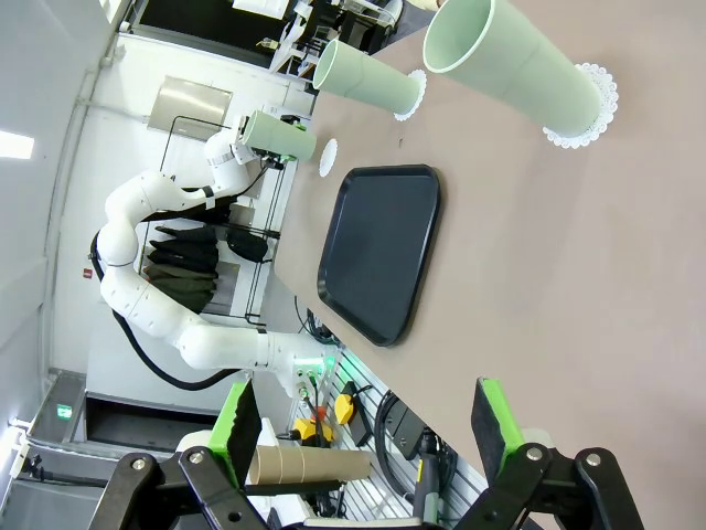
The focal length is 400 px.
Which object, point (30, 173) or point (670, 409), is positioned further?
point (30, 173)

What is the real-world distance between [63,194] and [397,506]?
14.423 feet

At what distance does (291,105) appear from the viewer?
13.804ft

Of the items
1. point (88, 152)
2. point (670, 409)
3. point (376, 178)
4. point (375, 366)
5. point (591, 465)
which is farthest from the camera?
point (88, 152)

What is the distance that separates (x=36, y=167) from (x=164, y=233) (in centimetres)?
157.1

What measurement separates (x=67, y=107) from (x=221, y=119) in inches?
67.27

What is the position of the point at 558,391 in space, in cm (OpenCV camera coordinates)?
(17.9, 9.8, 31.1)

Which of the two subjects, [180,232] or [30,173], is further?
[180,232]

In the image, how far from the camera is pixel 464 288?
17.59 inches

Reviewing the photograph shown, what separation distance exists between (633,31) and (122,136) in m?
4.51

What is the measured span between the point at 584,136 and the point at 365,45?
3187mm

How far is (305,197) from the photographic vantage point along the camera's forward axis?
1041 millimetres

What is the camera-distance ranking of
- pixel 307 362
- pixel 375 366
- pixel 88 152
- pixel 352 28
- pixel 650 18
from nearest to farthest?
pixel 650 18, pixel 375 366, pixel 307 362, pixel 352 28, pixel 88 152

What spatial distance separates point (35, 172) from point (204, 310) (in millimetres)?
2428

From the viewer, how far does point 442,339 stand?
1.521ft

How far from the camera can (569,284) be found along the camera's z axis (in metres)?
0.32

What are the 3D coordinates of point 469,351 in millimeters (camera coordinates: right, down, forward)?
(126, 79, 421)

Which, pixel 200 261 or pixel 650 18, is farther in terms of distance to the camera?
pixel 200 261

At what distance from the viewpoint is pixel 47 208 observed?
3.24 meters

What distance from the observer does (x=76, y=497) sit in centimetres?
232.6

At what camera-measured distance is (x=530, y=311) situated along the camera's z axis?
35.7 cm

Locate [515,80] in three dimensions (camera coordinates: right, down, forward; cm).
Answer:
(12.5, -15.4, 26.6)

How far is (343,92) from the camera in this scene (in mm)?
578
